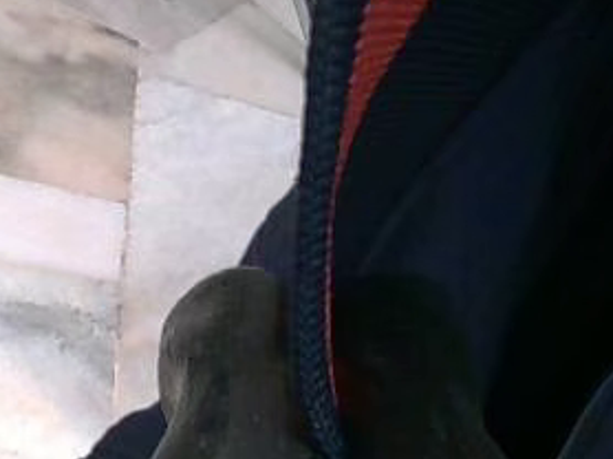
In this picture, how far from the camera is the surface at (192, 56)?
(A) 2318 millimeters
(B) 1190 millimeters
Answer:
(B) 1190 millimeters
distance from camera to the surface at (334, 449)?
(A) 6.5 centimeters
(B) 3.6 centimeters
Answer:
(A) 6.5 centimeters
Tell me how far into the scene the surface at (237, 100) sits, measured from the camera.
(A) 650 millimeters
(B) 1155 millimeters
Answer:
(B) 1155 millimeters
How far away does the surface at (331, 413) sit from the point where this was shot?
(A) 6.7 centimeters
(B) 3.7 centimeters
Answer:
(A) 6.7 centimeters
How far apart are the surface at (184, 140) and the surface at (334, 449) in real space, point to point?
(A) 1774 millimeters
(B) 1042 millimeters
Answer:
(B) 1042 millimeters
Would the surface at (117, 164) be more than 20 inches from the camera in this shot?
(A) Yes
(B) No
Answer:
(A) Yes
